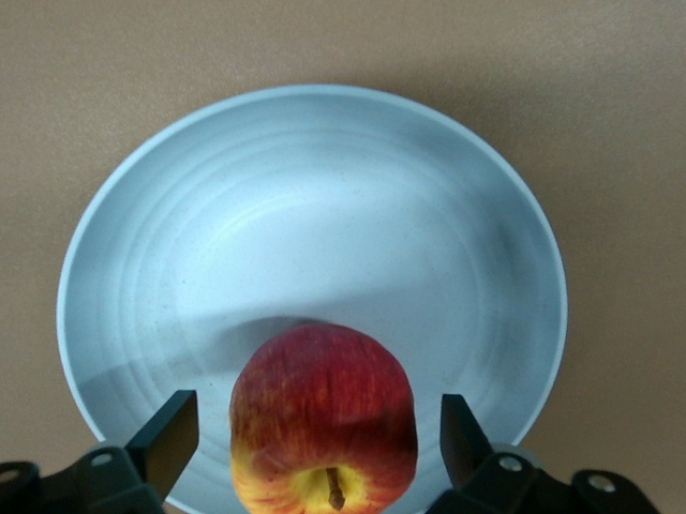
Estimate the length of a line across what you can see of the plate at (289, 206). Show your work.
Actual size ≈ 19.0 cm
Edge pixels: (58, 297), (566, 300)
Size in pixels = √((566 − 58)² + (300 − 297)²) = 508 px
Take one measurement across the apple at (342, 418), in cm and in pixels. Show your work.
Actual size ≈ 6.3 cm
Edge pixels: (229, 418), (414, 418)
Size in pixels = 414 − 229 = 185 px
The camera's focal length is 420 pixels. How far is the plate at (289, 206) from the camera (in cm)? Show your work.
Distance = focal length × actual size ÷ size in pixels = 420 × 19.0 ÷ 508 = 15.7 cm
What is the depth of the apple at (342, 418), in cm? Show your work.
Distance = focal length × actual size ÷ size in pixels = 420 × 6.3 ÷ 185 = 14.3 cm
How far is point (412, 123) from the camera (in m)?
0.14
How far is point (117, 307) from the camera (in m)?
0.17
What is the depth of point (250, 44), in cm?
15.2
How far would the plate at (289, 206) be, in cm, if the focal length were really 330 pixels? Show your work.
Distance = focal length × actual size ÷ size in pixels = 330 × 19.0 ÷ 508 = 12.3 cm
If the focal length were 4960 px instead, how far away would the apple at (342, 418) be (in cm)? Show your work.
Distance = focal length × actual size ÷ size in pixels = 4960 × 6.3 ÷ 185 = 168.9 cm
